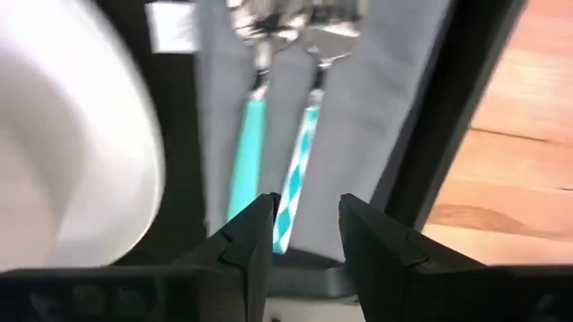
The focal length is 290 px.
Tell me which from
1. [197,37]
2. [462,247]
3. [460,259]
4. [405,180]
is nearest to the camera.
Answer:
[460,259]

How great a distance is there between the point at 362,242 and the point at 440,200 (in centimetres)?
16.3

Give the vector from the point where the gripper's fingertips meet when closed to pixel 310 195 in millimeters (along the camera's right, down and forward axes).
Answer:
(8, 6, 101)

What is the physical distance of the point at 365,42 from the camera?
155 mm

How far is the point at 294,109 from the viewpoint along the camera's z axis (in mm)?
175

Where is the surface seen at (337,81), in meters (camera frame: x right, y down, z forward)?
(0.030, -0.046, 0.166)

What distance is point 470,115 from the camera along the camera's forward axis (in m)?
0.170

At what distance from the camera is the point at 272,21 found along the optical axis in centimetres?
15.0

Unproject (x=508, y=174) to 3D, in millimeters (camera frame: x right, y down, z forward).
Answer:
(166, 10, 214)

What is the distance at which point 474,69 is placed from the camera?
0.159 meters

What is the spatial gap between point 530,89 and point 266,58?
0.525 feet

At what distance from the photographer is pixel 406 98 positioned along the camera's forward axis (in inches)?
6.71

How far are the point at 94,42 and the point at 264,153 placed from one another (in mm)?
111

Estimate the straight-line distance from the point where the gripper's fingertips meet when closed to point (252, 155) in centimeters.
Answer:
8.8

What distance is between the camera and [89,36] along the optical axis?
148 mm

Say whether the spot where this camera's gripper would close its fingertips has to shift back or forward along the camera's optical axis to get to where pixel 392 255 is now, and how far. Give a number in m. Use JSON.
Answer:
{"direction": "back", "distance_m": 0.044}

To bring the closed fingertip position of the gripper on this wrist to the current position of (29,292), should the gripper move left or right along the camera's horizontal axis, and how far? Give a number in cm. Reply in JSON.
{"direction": "left", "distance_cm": 4.1}

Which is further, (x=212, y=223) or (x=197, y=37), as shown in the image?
(x=212, y=223)

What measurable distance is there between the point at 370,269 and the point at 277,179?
0.129m

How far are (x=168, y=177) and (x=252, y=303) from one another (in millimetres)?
160

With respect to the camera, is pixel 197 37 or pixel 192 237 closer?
pixel 197 37

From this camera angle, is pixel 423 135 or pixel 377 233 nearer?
pixel 377 233

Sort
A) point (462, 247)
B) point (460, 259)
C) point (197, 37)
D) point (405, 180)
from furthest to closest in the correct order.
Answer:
point (462, 247), point (405, 180), point (197, 37), point (460, 259)

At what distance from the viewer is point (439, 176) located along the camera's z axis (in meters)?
0.192

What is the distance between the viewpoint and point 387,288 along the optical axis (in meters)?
0.069

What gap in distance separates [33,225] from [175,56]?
173 mm

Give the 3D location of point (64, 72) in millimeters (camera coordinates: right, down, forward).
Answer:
(-126, -51, 165)
